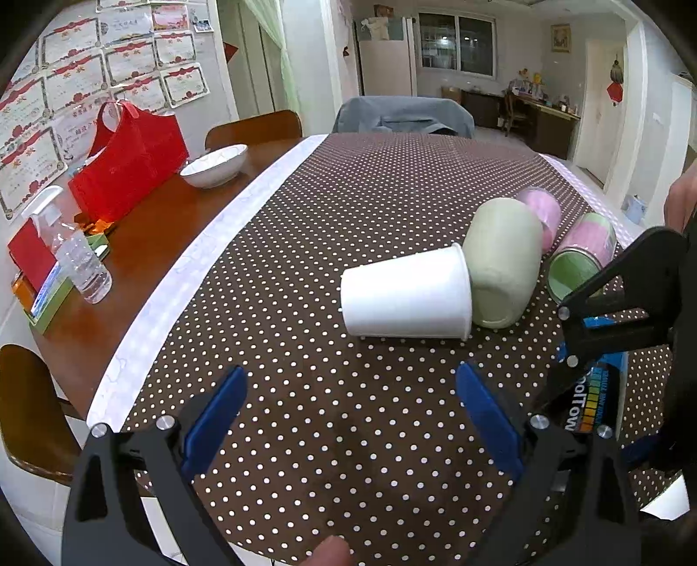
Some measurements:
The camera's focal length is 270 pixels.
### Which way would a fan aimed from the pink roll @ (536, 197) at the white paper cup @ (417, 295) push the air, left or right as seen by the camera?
Left

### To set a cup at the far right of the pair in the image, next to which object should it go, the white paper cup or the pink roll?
The pink roll

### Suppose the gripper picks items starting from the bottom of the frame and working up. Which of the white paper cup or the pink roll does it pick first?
The white paper cup

